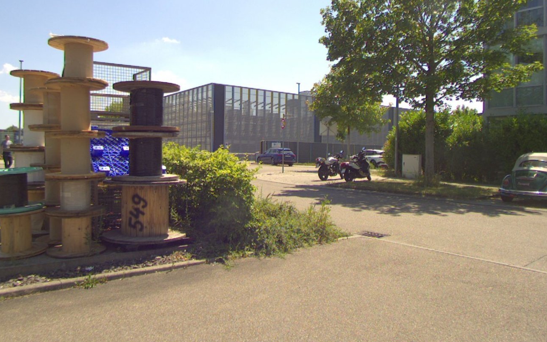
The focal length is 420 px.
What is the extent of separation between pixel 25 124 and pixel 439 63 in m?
14.5

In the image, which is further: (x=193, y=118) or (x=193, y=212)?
(x=193, y=118)

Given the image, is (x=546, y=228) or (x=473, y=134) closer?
(x=546, y=228)

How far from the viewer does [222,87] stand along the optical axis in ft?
166

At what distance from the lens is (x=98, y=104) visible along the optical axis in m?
7.80

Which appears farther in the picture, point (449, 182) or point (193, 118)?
point (193, 118)

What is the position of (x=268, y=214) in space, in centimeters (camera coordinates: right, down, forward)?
(-10, 71, 744)

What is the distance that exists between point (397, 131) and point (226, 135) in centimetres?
3166

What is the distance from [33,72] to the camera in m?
6.51

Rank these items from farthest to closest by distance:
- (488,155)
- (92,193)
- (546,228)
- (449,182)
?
(488,155) → (449,182) → (546,228) → (92,193)

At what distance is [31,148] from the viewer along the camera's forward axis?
6.37m

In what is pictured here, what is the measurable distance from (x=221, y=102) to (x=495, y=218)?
4308cm

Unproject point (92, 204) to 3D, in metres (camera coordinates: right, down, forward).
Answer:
(-2.95, 0.52, 6.63)

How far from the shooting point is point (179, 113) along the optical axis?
2229 inches

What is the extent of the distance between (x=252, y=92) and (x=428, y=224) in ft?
151

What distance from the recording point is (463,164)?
20.0 meters

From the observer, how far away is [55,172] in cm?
542

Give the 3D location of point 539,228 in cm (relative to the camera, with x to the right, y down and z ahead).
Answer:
(519, 107, 907)

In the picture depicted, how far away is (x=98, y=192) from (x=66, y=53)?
8.33 ft

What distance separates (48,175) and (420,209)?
8.83 m

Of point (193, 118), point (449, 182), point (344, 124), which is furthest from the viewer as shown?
point (193, 118)

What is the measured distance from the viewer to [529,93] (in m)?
21.8

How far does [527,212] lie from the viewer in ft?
36.3
